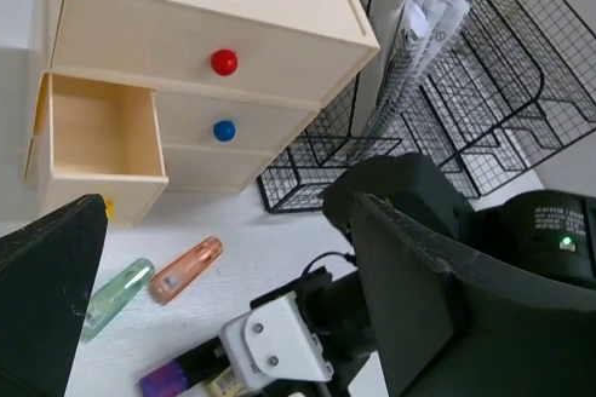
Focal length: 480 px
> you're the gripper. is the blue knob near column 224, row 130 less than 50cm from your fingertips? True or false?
true
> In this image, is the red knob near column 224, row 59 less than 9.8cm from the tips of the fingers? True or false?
false
